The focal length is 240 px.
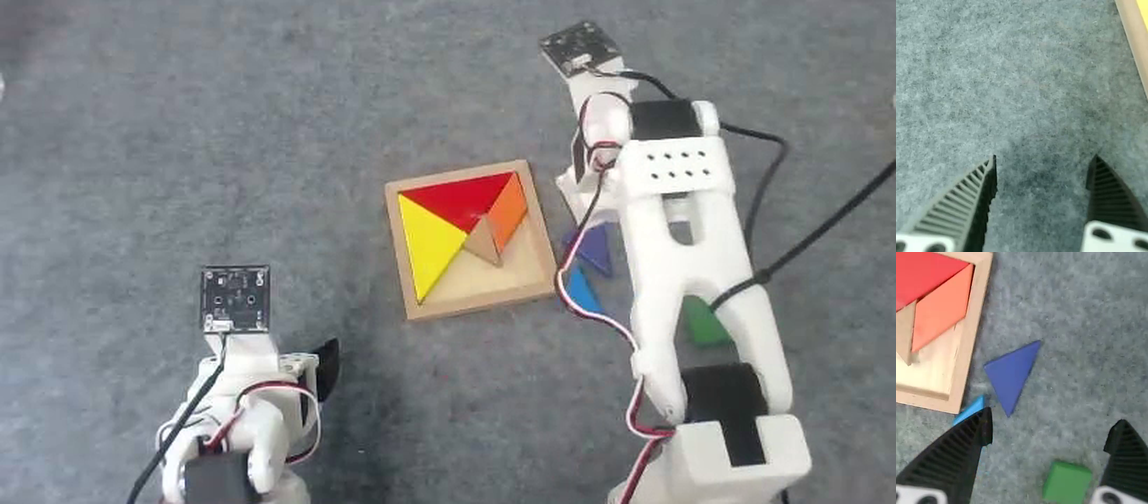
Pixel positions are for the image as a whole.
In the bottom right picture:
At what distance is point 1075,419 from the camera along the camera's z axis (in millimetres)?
209

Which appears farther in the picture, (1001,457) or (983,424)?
(1001,457)

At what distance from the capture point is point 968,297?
0.563 feet

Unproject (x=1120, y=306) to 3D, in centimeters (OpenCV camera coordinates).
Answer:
(7.5, -5.5, 19.1)

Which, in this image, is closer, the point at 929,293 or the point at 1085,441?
the point at 929,293

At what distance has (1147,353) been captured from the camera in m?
0.20

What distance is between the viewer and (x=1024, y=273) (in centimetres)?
17.7

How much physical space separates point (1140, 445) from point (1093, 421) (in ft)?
0.36

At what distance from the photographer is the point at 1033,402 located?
201 millimetres

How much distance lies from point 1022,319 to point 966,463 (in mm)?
124

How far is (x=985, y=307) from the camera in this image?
179 mm

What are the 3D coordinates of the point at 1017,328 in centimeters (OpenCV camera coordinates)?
(-0.4, -3.8, 18.5)

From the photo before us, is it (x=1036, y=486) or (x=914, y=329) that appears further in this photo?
(x=1036, y=486)

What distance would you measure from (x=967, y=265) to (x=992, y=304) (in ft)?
0.10

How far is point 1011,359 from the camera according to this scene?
18.5 cm

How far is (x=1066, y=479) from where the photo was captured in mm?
213

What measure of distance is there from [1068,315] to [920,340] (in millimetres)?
115

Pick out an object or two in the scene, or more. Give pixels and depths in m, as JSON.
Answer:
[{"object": "green square", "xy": [1066, 482], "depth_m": 0.214}, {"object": "dark blue triangle", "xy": [1011, 373], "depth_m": 0.187}]
